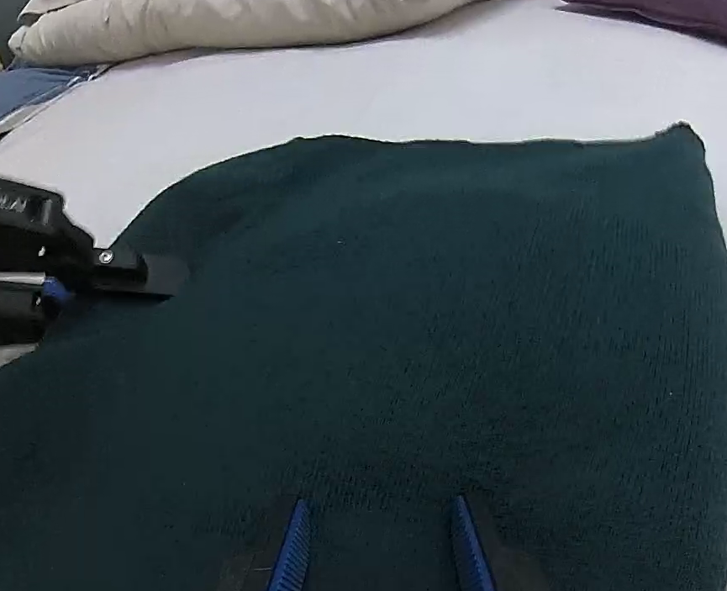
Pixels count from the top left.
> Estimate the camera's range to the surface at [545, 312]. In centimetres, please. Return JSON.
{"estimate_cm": 14.4}
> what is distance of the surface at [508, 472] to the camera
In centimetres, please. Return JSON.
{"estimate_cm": 12.2}
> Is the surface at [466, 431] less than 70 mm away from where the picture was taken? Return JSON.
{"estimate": false}
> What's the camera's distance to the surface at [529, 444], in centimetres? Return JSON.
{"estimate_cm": 12.5}
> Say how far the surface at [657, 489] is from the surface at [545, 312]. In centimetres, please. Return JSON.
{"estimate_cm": 5.9}
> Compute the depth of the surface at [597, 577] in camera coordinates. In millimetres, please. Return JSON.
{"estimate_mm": 101}
